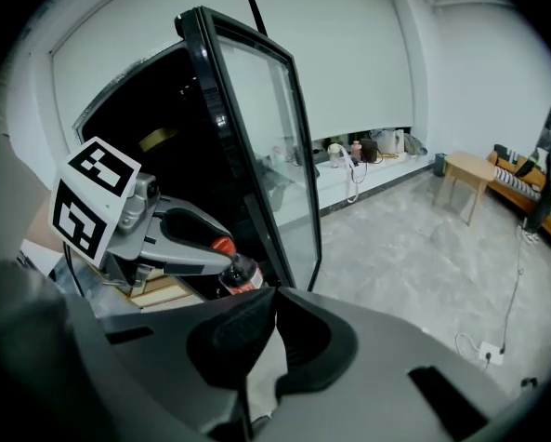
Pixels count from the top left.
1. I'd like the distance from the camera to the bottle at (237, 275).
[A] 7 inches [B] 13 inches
[A] 7 inches
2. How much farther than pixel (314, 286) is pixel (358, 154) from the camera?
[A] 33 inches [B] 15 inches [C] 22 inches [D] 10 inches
[D] 10 inches
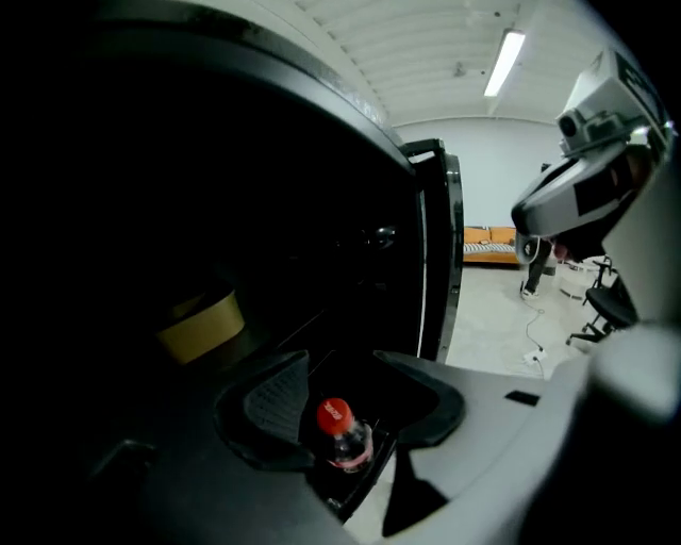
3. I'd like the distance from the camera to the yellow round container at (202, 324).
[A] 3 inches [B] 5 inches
[B] 5 inches
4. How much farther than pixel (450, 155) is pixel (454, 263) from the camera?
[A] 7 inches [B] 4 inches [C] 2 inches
[C] 2 inches
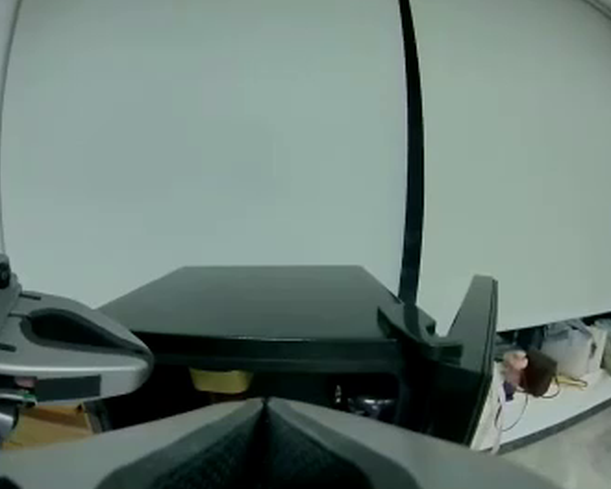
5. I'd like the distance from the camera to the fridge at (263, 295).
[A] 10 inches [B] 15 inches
[B] 15 inches
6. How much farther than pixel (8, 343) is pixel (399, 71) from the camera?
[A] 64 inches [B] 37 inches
[B] 37 inches
